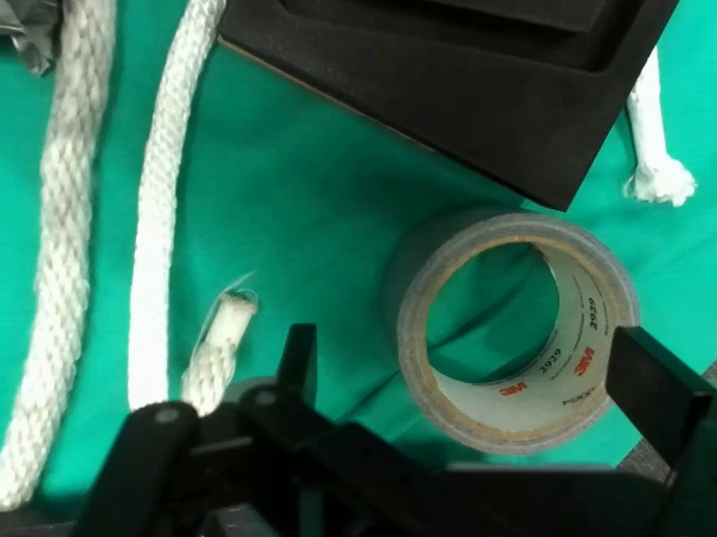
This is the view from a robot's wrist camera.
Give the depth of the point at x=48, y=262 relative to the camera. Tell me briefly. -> Along the camera's viewing axis, the point at x=48, y=262 is 216 mm out.
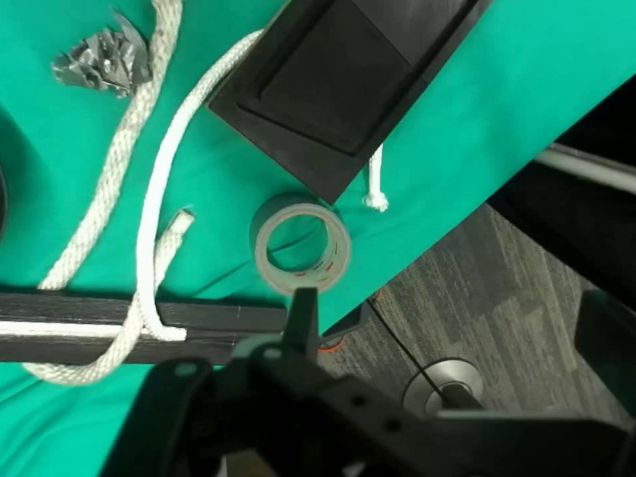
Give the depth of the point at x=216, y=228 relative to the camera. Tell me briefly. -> Along the camera's viewing axis, the point at x=216, y=228 is 493 mm out.
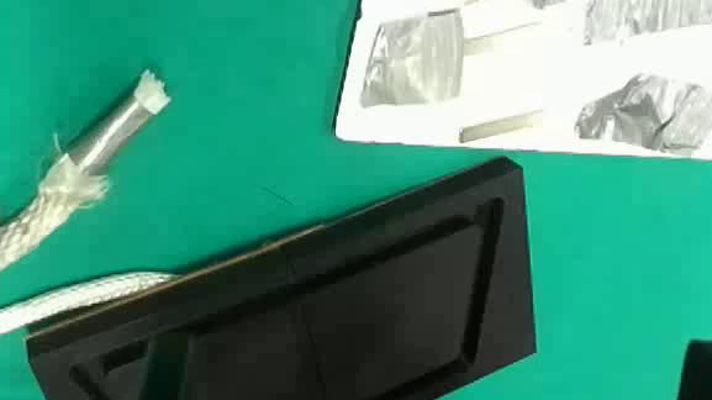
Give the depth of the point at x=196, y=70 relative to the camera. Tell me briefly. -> Along the camera's viewing axis, the point at x=196, y=70 is 466 mm out.
